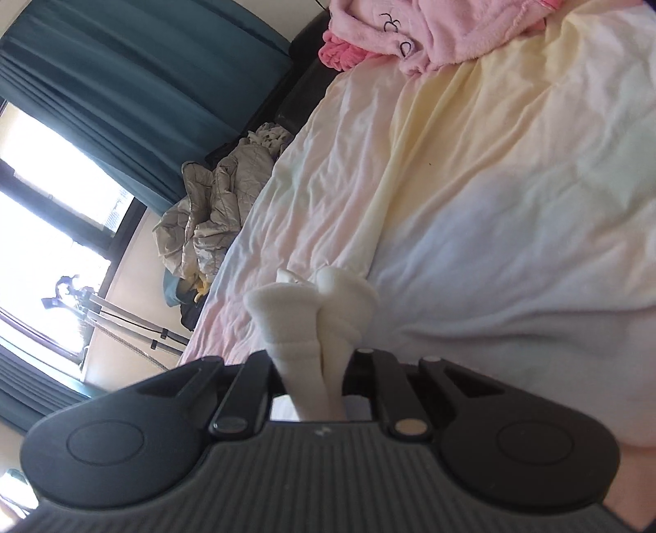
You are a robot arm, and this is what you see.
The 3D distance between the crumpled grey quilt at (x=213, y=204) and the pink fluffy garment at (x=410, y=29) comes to 0.92 m.
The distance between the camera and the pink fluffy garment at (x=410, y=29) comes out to 0.38 m.
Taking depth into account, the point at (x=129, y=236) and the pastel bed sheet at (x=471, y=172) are 1.68 m apart.
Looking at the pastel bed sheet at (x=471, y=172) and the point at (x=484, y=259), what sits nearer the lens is the point at (x=484, y=259).
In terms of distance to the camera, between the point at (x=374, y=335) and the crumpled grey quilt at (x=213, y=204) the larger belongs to the crumpled grey quilt at (x=213, y=204).
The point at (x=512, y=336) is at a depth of 0.15 m.
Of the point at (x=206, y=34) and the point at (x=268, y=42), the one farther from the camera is the point at (x=268, y=42).
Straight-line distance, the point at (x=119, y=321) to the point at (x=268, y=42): 1.75 m.
